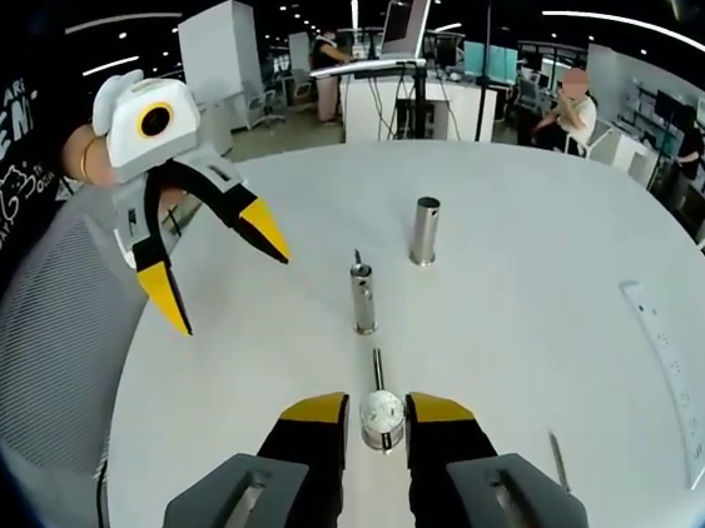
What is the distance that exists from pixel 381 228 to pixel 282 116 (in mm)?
4481

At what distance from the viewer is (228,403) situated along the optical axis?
0.164 meters

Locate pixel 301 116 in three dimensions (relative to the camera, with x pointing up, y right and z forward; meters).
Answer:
(2.470, -0.877, 3.904)

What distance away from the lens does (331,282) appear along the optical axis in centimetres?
24.5

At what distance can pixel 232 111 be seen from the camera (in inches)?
125.65

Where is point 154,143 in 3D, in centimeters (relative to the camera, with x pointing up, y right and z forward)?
(8.8, -14.2, 13.5)

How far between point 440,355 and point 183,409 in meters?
0.210

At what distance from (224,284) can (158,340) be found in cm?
9.6

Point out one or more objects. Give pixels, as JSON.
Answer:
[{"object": "thin wire cotter pin", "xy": [377, 369]}]

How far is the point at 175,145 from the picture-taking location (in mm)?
154

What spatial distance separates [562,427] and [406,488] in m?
0.124

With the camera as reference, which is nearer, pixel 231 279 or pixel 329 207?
pixel 231 279

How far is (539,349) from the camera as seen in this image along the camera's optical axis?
170 mm

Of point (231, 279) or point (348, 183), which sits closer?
point (231, 279)

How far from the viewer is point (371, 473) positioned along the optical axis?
126 mm

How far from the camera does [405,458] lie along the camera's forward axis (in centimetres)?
13.1

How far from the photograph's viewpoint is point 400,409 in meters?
0.099

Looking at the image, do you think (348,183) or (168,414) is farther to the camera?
(348,183)
